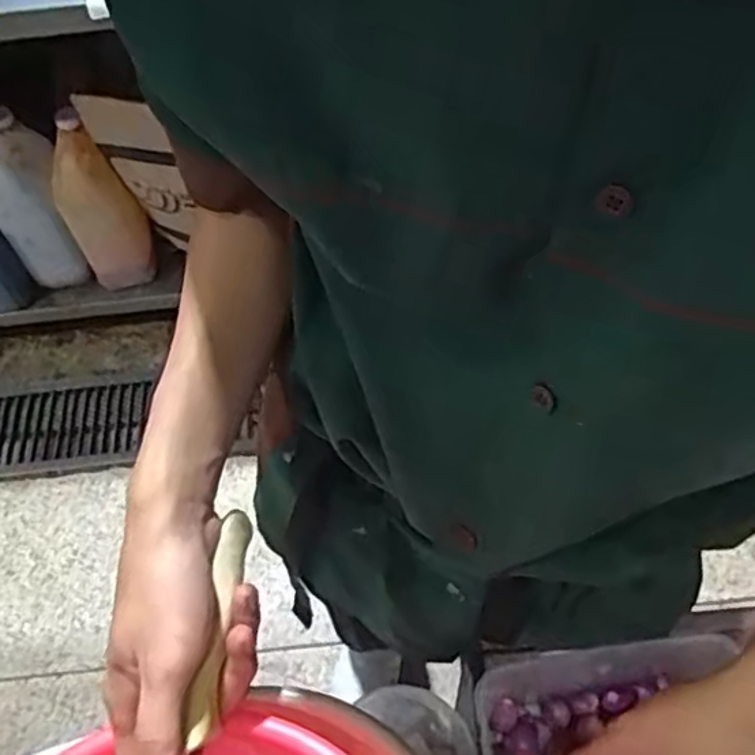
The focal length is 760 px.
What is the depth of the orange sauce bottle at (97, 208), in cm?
148.0
